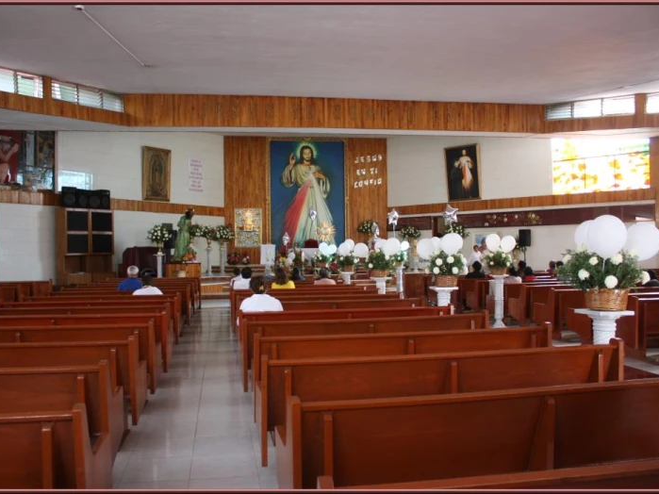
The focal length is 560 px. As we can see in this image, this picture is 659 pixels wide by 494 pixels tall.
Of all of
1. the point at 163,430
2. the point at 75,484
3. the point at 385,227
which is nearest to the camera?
the point at 75,484

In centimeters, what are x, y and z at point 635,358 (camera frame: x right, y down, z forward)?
(340, 124, 632)

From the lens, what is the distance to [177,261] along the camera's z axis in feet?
47.1

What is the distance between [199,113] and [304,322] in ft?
23.9

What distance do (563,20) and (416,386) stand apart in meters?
6.35

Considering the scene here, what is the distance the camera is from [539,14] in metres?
7.28

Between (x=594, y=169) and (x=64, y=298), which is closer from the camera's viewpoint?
(x=64, y=298)

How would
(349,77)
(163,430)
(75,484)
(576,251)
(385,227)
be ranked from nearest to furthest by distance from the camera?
1. (75,484)
2. (163,430)
3. (576,251)
4. (349,77)
5. (385,227)

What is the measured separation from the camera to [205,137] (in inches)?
760

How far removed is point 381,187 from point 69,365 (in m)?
18.2

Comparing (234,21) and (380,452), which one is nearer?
(380,452)

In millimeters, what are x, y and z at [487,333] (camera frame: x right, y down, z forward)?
(1150, 627, 4113)

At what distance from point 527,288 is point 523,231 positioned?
341 inches

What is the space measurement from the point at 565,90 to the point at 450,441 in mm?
10629

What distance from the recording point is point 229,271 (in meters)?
18.9

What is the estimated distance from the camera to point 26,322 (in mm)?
5160

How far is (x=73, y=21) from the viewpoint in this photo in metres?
7.30

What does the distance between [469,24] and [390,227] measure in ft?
42.8

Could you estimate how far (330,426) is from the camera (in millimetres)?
2098

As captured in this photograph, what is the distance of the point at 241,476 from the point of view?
3.25 metres

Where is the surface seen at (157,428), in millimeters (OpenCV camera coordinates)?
(-1276, 1349, 4152)

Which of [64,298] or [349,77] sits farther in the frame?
[349,77]

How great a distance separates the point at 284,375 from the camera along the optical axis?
3.12 meters
